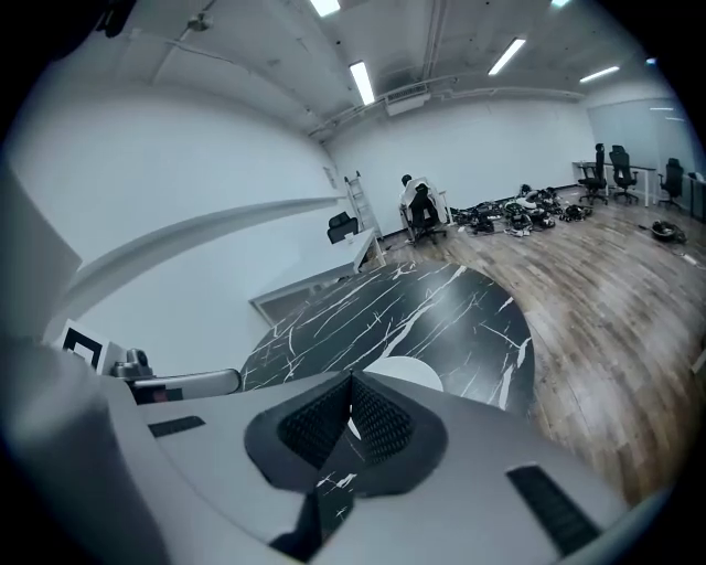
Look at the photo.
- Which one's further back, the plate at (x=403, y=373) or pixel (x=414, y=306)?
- pixel (x=414, y=306)
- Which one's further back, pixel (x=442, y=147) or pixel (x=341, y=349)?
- pixel (x=442, y=147)
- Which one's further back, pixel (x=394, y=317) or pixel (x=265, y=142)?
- pixel (x=265, y=142)
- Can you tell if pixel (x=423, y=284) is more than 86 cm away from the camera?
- no
